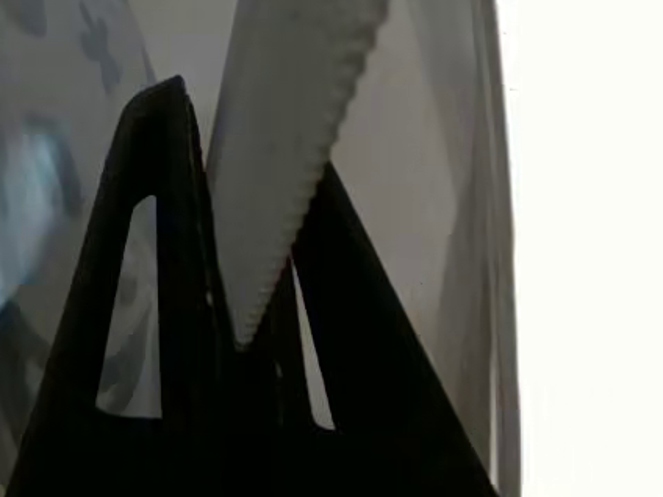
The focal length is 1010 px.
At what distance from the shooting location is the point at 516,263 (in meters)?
0.278

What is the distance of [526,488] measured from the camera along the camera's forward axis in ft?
0.987

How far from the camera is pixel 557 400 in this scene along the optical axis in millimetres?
292

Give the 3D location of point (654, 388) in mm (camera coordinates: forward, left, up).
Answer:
(295, -83, -36)

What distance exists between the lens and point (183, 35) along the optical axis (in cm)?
24.5

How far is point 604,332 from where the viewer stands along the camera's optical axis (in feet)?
0.944

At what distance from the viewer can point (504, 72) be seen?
262 millimetres

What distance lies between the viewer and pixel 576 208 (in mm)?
276

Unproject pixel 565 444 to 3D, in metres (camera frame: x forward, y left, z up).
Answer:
(0.296, -0.060, -0.052)

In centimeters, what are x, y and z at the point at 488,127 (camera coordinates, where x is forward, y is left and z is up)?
(26.5, -3.8, 3.1)

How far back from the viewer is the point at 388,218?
26.8 centimetres

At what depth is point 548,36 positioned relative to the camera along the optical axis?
0.260 meters
